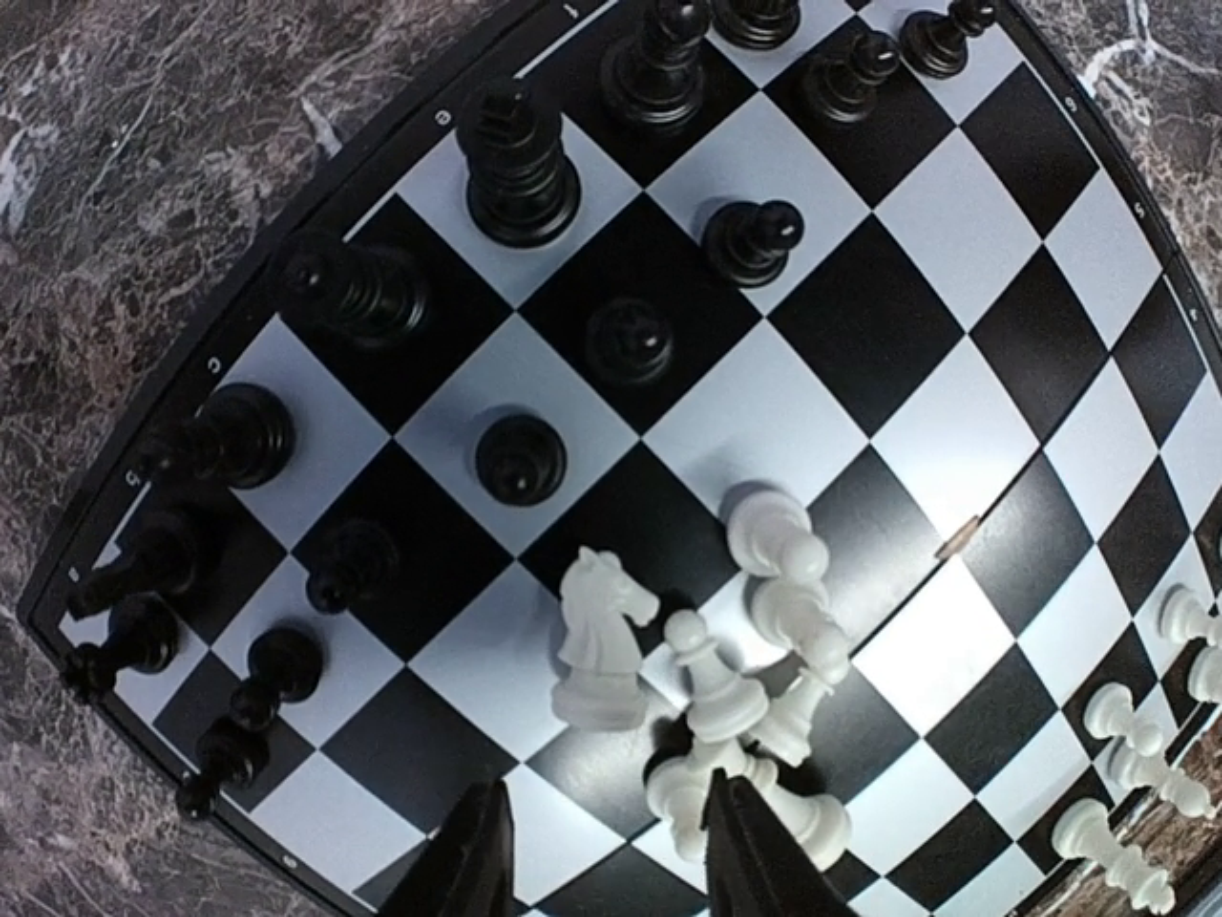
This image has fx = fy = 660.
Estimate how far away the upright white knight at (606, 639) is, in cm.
11.6
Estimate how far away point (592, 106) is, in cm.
10.7
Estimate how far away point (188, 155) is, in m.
0.119
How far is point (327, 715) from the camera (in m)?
0.122
